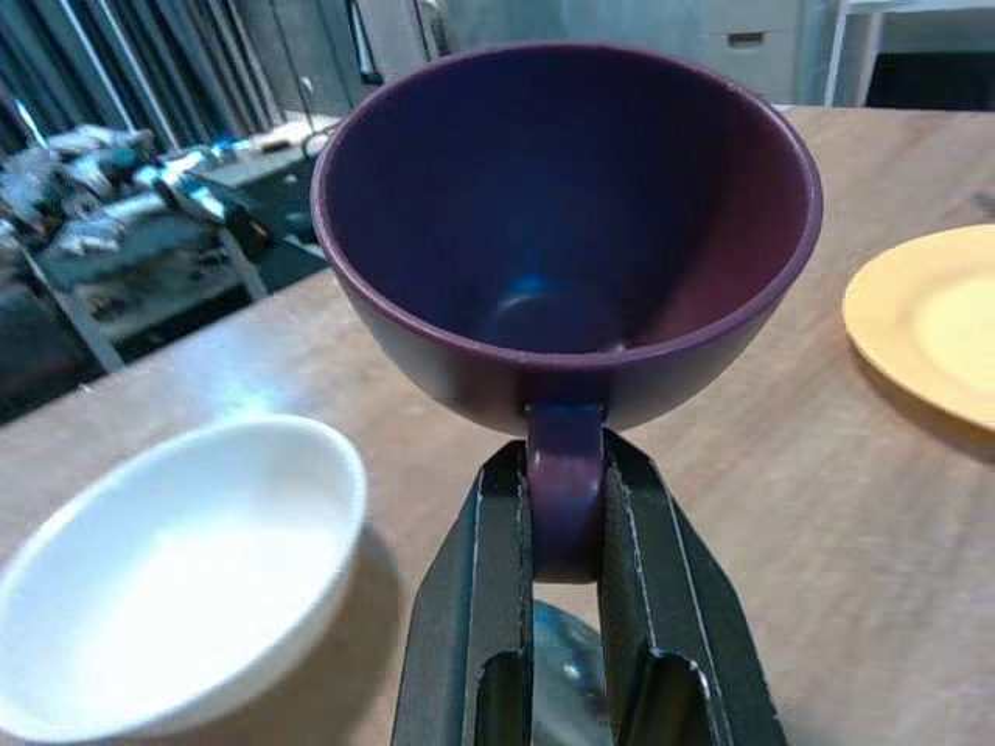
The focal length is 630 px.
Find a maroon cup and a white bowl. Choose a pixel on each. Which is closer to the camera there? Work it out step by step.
Maroon cup: at (565, 229), depth: about 15.8 cm
White bowl: at (181, 583), depth: about 26.3 cm
Comparison: 15.8 < 26.3
Answer: maroon cup
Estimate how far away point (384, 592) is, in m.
0.24
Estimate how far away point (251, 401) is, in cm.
38.4
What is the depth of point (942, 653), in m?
0.19
